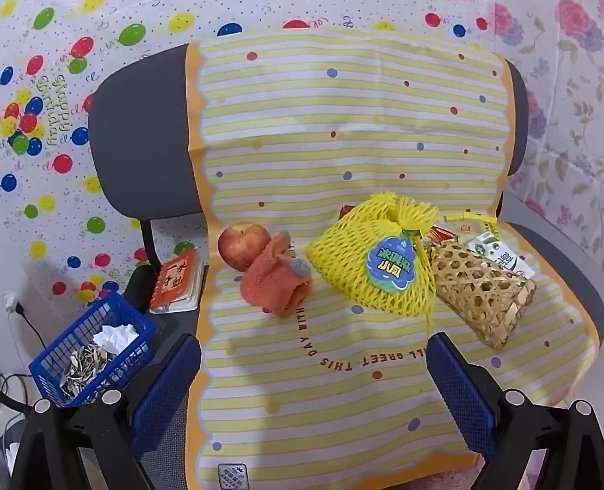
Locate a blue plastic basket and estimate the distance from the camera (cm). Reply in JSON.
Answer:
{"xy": [88, 354], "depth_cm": 26.5}

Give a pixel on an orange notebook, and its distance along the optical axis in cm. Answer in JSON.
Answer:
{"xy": [178, 283], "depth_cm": 38.7}

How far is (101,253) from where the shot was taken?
57.0 cm

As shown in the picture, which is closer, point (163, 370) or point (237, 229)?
point (163, 370)

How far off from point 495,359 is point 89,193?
758 mm

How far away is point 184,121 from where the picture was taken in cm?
36.7

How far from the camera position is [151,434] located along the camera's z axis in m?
0.060

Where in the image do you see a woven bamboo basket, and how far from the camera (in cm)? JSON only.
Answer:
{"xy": [481, 290], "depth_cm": 27.0}

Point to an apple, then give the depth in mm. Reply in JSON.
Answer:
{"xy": [240, 244], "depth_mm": 401}

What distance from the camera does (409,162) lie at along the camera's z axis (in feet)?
1.425

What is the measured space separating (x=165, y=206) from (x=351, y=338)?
34.5 centimetres

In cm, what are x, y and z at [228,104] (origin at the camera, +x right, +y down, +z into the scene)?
(-10.6, -20.1, 36.4)

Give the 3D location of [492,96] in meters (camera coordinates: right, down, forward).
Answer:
(0.351, -0.284, 0.392)

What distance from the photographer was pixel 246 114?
1.213ft

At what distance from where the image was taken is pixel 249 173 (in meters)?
0.412

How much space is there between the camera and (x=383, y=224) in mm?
346

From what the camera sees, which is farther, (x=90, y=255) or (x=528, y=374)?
(x=90, y=255)

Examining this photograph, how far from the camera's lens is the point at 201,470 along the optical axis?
0.653 ft

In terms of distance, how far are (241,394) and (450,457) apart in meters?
0.231

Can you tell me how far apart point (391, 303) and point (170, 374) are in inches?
11.06

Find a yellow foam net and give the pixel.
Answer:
(374, 257)

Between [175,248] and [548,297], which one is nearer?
[548,297]

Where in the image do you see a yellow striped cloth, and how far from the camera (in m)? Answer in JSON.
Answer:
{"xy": [310, 151], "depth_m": 0.400}
